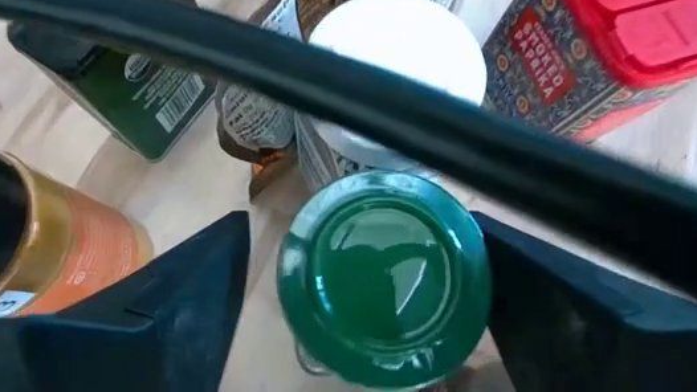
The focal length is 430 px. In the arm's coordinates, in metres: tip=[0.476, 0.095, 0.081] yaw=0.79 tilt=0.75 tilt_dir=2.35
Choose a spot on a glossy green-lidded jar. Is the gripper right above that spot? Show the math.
Glossy green-lidded jar: pixel (386, 262)
Spot straight below the gripper: (358, 228)
Error right in the picture ~ 0.003 m
Error up in the picture ~ -0.011 m
Picture right, in the arm's axes = (cos(yaw), sin(yaw)) = (cos(0.79), sin(0.79)) = (0.704, 0.710)
Picture up, in the arm's axes = (-sin(yaw), cos(yaw)) = (-0.710, 0.704)
Move = error right * picture right + error up * picture up = 0.003 * (0.704, 0.710) + (-0.011) * (-0.710, 0.704) = (0.010, -0.006) m
New position = tip + move = (0.476, 0.095) + (0.010, -0.006) = (0.486, 0.089) m
Distance to move = sqrt(0.010**2 + (-0.006)**2) = 0.012 m
Lined up (within 0.02 m)? 0.012 < 0.02, so yes
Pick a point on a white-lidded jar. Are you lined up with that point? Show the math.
White-lidded jar: pixel (396, 48)
Spot straight below the gripper: (358, 228)
Error right in the picture ~ 0.008 m
Error up in the picture ~ 0.040 m
Picture right, in the arm's axes = (cos(yaw), sin(yaw)) = (cos(0.79), sin(0.79)) = (0.704, 0.710)
Picture up, in the arm's axes = (-sin(yaw), cos(yaw)) = (-0.710, 0.704)
Move = error right * picture right + error up * picture up = 0.008 * (0.704, 0.710) + 0.040 * (-0.710, 0.704) = (-0.023, 0.034) m
New position = tip + move = (0.476, 0.095) + (-0.023, 0.034) = (0.453, 0.129) m
Distance to move = sqrt((-0.023)**2 + 0.034**2) = 0.041 m
Lined up (within 0.02 m)? 0.041 >= 0.02, so no
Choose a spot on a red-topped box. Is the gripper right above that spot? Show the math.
Red-topped box: pixel (608, 28)
Spot straight below the gripper: (358, 228)
Error right in the picture ~ 0.085 m
Error up in the picture ~ 0.069 m
Picture right, in the arm's axes = (cos(yaw), sin(yaw)) = (cos(0.79), sin(0.79)) = (0.704, 0.710)
Picture up, in the arm's axes = (-sin(yaw), cos(yaw)) = (-0.710, 0.704)
Move = error right * picture right + error up * picture up = 0.085 * (0.704, 0.710) + 0.069 * (-0.710, 0.704) = (0.011, 0.109) m
New position = tip + move = (0.476, 0.095) + (0.011, 0.109) = (0.487, 0.204) m
Distance to move = sqrt(0.011**2 + 0.109**2) = 0.110 m
Lined up (within 0.02 m)? 0.110 >= 0.02, so no
